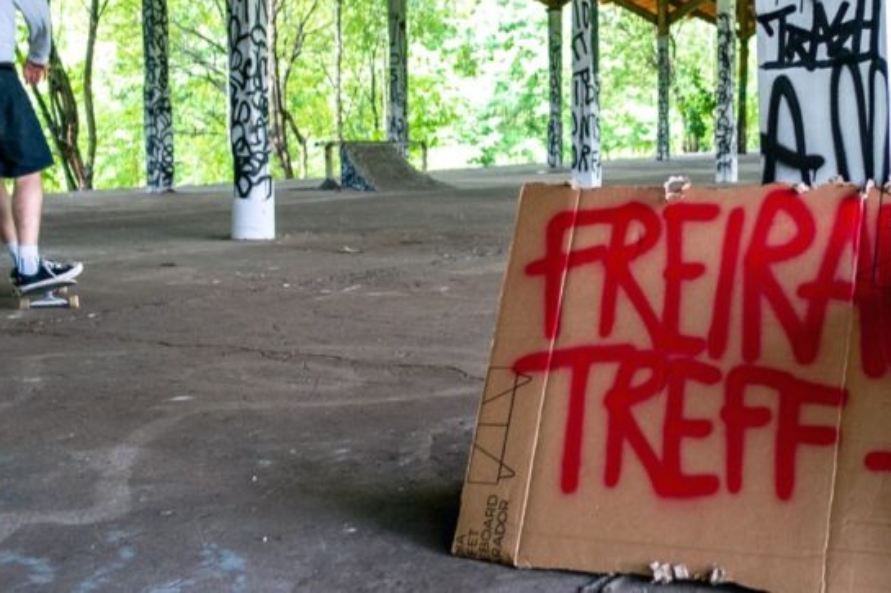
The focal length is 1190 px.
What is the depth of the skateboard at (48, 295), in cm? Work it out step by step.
Edges: (17, 298), (78, 295)
Physical size: about 28.9 cm
Size in pixels = sqrt((78 - 17)^2 + (298 - 295)^2) = 61 px
Distance from the camera = focal length * physical size / size in pixels = 1190 * 28.9 / 61 = 563.8 cm
